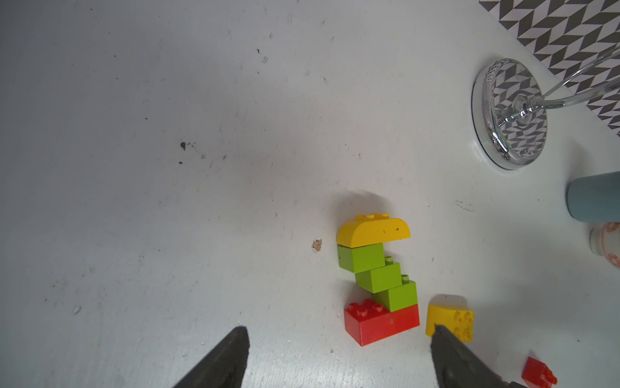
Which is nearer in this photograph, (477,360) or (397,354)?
(477,360)

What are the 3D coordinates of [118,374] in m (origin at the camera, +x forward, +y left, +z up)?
(0.147, 0.142, -0.107)

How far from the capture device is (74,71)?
152 millimetres

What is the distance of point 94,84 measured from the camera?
0.508ft

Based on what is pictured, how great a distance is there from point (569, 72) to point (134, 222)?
0.691 m

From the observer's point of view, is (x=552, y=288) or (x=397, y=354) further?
(x=552, y=288)

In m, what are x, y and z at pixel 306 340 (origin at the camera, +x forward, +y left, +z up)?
(0.197, 0.018, -0.114)

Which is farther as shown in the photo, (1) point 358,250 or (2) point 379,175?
(2) point 379,175

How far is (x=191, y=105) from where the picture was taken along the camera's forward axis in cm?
17.7

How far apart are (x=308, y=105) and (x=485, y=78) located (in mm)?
270

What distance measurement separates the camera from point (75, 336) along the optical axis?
0.141 meters

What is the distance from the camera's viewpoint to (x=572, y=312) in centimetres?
36.9

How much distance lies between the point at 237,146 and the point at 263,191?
0.138 ft

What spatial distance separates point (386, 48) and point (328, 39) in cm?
7.7

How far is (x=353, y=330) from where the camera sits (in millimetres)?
197

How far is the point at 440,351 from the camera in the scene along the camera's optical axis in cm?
8.5

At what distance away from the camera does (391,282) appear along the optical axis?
0.651 ft

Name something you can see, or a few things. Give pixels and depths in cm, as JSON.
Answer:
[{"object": "rounded yellow brick", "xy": [372, 230], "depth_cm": 19.5}]
